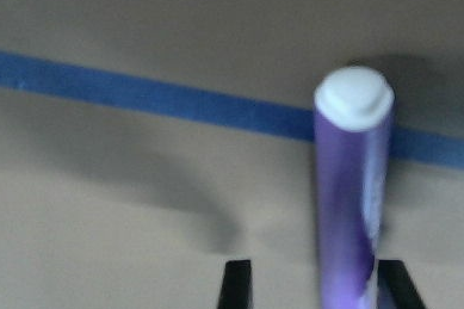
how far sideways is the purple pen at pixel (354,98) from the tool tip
Right by 0.4 cm
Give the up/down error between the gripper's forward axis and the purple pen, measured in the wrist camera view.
Up by 6.0 cm
